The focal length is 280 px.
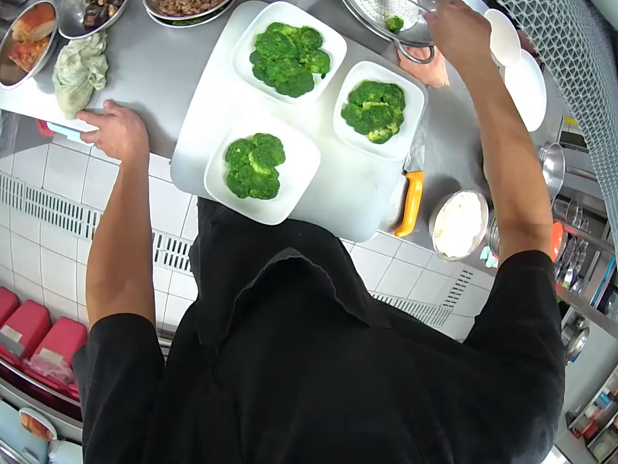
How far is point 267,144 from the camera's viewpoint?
0.392m

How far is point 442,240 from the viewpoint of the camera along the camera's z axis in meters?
0.556

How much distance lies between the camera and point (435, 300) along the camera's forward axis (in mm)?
2010

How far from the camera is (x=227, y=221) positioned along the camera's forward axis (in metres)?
0.453

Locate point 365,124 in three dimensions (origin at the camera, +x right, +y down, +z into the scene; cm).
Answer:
(9.1, -17.4, 42.2)

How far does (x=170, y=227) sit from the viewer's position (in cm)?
129.2

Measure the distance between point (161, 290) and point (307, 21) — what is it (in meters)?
1.478

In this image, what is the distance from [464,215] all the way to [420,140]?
0.190 meters

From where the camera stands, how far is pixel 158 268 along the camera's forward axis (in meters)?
1.338

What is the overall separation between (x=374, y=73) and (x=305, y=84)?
0.121 metres

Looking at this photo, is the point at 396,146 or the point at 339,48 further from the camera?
the point at 396,146

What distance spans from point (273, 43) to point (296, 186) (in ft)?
0.737

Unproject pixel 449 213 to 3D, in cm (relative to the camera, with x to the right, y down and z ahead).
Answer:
(29.4, -4.1, 53.4)

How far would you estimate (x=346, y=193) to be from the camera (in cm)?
50.7

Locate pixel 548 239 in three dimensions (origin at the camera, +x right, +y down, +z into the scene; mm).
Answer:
(276, 7, 234)

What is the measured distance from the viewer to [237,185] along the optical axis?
402 millimetres

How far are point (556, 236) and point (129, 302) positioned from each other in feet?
3.153

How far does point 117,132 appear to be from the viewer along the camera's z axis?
1.137 ft

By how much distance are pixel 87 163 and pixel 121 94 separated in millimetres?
1033
